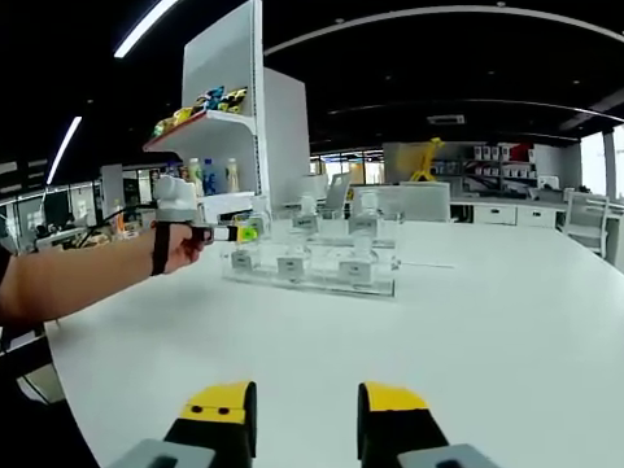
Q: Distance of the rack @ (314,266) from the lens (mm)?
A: The camera is 443 mm from the rack @ (314,266).
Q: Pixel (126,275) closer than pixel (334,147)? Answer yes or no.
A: Yes
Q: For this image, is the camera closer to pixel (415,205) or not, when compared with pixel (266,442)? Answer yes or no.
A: No
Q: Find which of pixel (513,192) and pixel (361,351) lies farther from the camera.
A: Farther: pixel (513,192)
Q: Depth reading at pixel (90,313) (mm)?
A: Close to 359 mm.
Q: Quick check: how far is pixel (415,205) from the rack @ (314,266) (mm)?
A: Around 878 mm.
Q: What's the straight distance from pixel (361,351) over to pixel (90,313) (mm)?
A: It comes to 467 mm.
